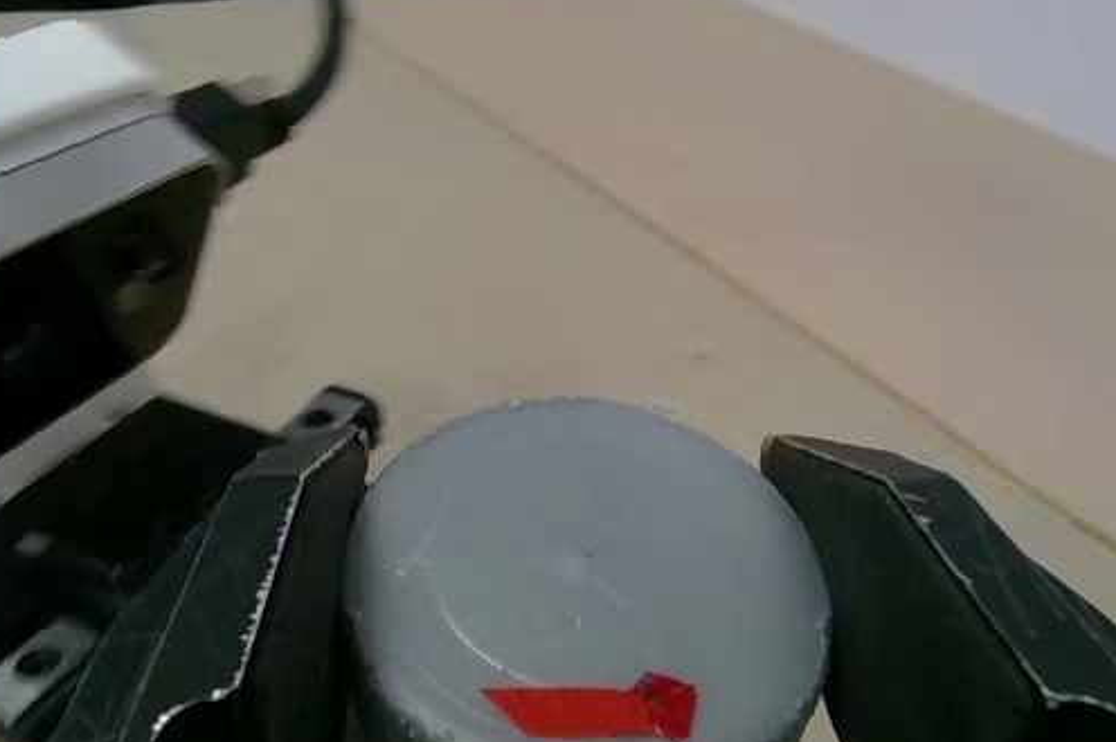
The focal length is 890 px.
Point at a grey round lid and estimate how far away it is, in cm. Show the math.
Pixel: (577, 583)
Edge pixels: (348, 549), (817, 702)
Size in pixels = √((817 - 348)² + (702 - 549)²) = 493 px
True size ≈ 4.4 cm
Distance = focal length × true size / size in pixels = 890 × 4.4 / 493 = 7.9 cm
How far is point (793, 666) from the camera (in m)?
0.076
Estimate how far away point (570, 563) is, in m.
0.083
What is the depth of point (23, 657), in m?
0.132
